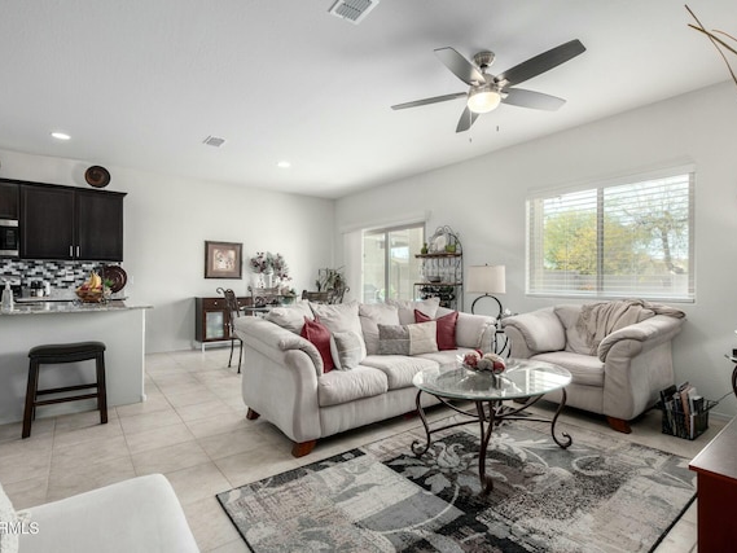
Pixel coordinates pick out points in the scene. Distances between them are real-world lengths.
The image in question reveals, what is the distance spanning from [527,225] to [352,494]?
3.62 m

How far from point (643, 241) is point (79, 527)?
449cm

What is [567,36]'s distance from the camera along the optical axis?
2.67 metres

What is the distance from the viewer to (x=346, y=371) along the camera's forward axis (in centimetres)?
290

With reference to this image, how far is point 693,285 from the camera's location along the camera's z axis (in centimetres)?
352

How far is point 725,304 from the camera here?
332cm

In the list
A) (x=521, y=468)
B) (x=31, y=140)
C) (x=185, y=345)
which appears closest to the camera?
(x=521, y=468)

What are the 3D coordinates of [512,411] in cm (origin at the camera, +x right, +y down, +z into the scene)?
(105, 99, 295)

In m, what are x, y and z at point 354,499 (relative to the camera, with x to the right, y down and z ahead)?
(-0.08, 1.17, 2.09)

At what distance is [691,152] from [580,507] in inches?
125

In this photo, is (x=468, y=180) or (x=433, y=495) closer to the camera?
(x=433, y=495)

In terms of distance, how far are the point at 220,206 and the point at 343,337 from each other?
4.59m

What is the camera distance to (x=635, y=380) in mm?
2994

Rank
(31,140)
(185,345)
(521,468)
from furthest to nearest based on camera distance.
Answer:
(185,345), (31,140), (521,468)

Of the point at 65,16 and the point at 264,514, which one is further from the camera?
the point at 65,16

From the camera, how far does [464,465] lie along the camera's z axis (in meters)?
2.45

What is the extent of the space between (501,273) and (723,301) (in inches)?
69.5

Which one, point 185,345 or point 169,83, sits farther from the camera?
point 185,345

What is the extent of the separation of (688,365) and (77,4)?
205 inches

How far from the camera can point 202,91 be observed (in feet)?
11.1

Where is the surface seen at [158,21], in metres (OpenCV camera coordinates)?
(-1.32, -1.61, 2.50)

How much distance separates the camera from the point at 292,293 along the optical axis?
5.72 meters

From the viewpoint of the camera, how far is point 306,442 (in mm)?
2598
